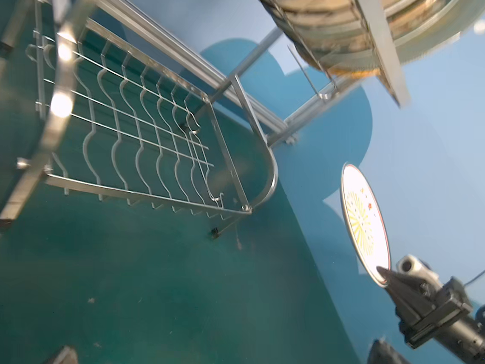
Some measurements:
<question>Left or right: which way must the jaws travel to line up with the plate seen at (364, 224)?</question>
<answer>Right.</answer>
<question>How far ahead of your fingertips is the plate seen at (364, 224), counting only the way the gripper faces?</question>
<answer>300 millimetres.</answer>
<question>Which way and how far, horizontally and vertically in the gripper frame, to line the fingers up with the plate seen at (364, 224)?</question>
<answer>215 millimetres right, then 161 millimetres down.</answer>
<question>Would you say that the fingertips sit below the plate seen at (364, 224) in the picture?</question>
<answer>Yes.</answer>
